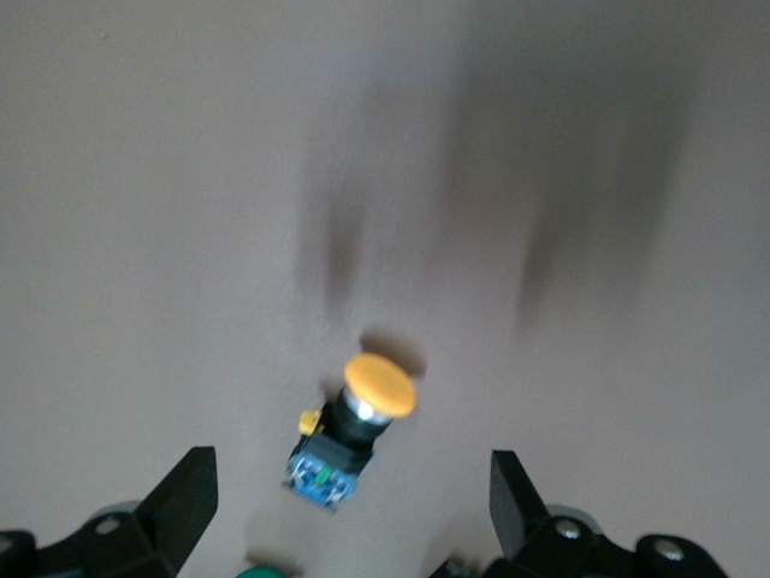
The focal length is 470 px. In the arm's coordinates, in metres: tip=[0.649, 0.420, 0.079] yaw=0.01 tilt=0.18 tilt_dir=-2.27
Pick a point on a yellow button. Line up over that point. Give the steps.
Yellow button: pixel (378, 382)
Going straight down, the gripper lands at: (375, 396)
Gap right in the picture ~ 0.000 m
Gap up in the picture ~ 0.003 m
Picture right, in the arm's axes = (cos(yaw), sin(yaw)) = (cos(0.01), sin(0.01)) = (1.000, 0.010)
Picture up, in the arm's axes = (-sin(yaw), cos(yaw)) = (-0.010, 1.000)
Move = gap right * picture right + gap up * picture up = 0.000 * (1.000, 0.010) + 0.003 * (-0.010, 1.000) = (0.000, 0.003) m
New position = tip + move = (0.649, 0.420) + (0.000, 0.003) = (0.649, 0.423) m
Distance to move = sqrt(0.000**2 + 0.003**2) = 0.003 m
Lined up before moving (within 0.02 m)? 0.003 < 0.02, so yes
